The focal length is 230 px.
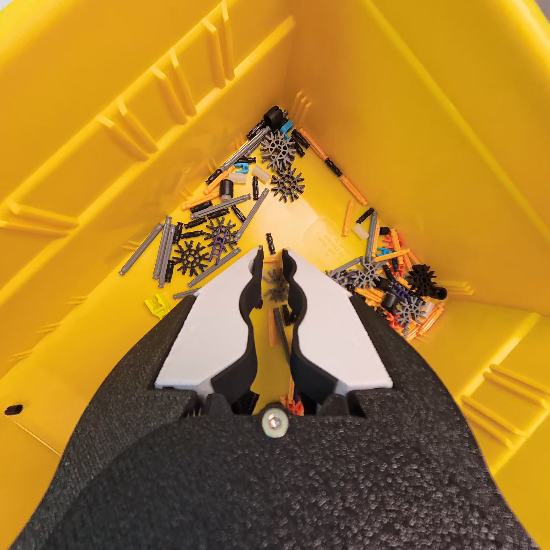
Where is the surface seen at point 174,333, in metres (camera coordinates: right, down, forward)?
(-0.034, 0.020, 0.079)

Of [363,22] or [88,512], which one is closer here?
[88,512]

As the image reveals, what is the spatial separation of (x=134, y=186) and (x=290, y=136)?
10.2 centimetres

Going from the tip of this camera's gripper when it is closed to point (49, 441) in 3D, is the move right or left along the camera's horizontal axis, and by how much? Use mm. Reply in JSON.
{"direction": "left", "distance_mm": 143}

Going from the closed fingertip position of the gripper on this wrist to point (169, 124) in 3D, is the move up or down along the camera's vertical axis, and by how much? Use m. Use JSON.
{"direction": "up", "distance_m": 0.049}

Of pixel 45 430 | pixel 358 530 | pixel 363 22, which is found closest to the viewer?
pixel 358 530

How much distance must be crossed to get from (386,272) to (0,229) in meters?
0.188

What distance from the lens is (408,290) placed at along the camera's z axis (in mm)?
164

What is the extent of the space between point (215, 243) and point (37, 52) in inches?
3.89

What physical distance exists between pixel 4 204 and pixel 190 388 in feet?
0.265

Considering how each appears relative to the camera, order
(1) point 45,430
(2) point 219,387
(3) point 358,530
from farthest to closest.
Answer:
(1) point 45,430, (2) point 219,387, (3) point 358,530

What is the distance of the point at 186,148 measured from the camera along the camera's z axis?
113 millimetres

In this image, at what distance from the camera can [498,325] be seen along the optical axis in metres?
0.135

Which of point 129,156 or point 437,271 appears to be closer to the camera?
point 129,156

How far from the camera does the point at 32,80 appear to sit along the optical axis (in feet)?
0.183

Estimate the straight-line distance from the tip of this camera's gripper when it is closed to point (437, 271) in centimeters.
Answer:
11.4

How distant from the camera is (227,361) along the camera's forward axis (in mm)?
69

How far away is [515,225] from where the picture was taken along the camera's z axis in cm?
10.1

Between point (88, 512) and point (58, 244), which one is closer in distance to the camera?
point (88, 512)

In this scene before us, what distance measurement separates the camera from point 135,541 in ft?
0.121

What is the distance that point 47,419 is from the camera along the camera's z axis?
14.6 cm

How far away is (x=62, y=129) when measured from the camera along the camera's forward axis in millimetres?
68

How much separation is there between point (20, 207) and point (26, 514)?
0.528 ft

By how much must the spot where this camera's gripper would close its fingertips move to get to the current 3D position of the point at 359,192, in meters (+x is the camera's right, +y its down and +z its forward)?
(0.058, -0.043, 0.006)

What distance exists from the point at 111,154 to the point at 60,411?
0.533 feet

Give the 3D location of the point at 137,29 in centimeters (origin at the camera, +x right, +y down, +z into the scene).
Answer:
(-3.8, -6.8, 6.4)

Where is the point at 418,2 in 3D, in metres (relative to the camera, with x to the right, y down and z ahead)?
(0.045, -0.085, 0.072)
